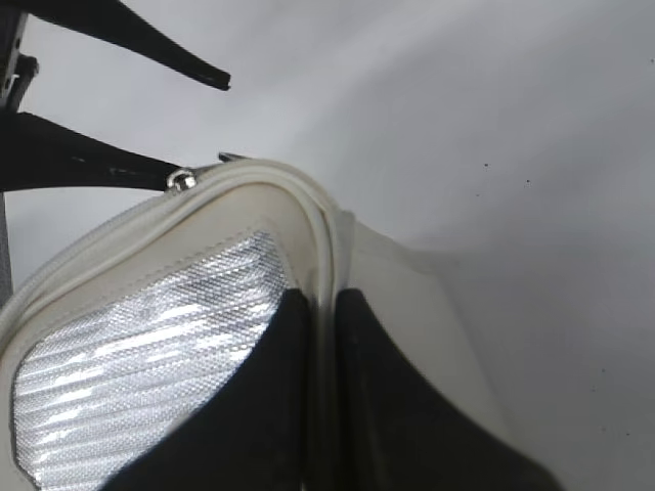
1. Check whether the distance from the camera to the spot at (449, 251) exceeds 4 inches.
yes
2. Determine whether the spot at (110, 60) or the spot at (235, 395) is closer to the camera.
spot at (235, 395)
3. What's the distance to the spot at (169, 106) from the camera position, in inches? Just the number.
12.7
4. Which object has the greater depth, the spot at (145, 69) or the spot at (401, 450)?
spot at (145, 69)
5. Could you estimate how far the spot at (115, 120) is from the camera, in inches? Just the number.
13.6
